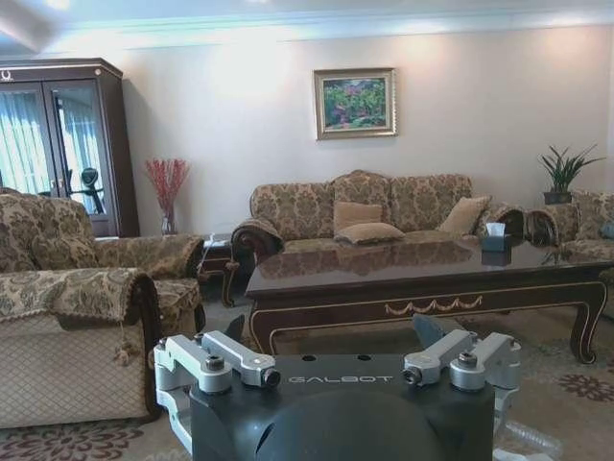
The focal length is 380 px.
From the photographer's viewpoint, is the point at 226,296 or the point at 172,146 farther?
the point at 172,146

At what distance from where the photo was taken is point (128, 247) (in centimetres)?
227.3

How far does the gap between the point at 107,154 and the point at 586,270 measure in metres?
3.46

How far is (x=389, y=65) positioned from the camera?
3654 mm

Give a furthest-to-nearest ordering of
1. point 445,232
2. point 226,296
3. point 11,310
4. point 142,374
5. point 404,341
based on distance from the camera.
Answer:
point 445,232 > point 226,296 > point 404,341 > point 142,374 > point 11,310

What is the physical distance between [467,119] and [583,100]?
1.22m

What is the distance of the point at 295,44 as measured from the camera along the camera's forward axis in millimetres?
3588

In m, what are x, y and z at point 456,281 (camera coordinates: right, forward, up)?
(0.663, 1.697, -0.208)

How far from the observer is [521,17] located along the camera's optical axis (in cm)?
366.9

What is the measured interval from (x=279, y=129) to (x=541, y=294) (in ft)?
8.85

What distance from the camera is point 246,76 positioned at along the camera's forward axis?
3.60m

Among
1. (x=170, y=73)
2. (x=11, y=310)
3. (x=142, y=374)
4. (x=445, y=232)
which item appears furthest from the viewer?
(x=170, y=73)

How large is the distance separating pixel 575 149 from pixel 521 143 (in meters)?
0.58

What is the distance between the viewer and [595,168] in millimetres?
3881

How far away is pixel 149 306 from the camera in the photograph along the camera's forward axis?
156.1 centimetres

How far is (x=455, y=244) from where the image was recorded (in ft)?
7.86

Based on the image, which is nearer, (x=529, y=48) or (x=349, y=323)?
(x=349, y=323)

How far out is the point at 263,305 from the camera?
5.489ft

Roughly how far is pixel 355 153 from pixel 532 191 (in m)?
1.89

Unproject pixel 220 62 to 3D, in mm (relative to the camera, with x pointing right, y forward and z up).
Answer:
(-843, 3570, 1639)

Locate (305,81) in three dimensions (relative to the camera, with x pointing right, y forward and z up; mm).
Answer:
(-32, 3631, 1487)

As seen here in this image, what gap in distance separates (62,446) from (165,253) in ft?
3.56

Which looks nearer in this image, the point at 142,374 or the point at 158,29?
the point at 142,374
